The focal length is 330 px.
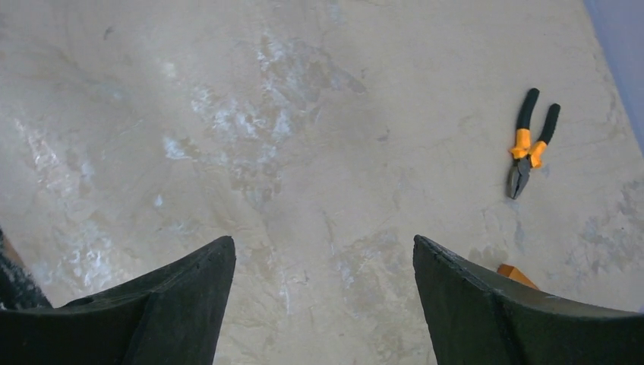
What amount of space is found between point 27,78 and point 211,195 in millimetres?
170

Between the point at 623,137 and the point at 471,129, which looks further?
the point at 623,137

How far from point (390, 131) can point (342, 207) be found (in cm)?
9.9

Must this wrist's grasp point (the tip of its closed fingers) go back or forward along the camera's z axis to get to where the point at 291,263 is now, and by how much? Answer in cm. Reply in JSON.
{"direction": "forward", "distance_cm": 17.3}

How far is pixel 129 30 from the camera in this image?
0.28 meters

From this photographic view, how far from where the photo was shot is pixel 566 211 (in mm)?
430

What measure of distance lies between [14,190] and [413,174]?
359mm

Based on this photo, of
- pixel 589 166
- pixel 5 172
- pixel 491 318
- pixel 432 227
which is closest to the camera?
pixel 491 318

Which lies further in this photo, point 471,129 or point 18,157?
point 471,129

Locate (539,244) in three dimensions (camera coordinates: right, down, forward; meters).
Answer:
(0.268, 0.073, 0.415)

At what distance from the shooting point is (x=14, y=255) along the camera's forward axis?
258mm

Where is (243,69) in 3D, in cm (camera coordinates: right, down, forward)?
(-8.1, -11.2, 31.3)

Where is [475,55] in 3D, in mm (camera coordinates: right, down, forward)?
(176, -158, 393)

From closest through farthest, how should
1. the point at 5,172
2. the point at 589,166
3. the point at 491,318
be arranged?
the point at 491,318 < the point at 5,172 < the point at 589,166

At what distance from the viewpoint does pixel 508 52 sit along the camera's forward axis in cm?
40.8

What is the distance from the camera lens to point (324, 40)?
13.28 inches

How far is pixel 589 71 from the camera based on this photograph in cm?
44.9

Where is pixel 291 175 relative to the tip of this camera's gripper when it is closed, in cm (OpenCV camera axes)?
(-3.4, -3.8, 17.5)

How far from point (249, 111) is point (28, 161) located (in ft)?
0.59

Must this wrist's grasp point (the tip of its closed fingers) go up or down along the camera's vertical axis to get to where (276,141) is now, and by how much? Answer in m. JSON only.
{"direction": "up", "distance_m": 0.071}

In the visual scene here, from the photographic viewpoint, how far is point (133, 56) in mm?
285

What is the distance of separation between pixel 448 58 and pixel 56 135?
39.5 centimetres

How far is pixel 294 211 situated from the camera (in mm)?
324

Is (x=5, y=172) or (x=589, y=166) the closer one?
(x=5, y=172)

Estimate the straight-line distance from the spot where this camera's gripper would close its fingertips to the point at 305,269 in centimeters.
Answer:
18.7

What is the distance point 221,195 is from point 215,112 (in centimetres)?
7.7

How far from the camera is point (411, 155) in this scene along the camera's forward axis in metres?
0.36
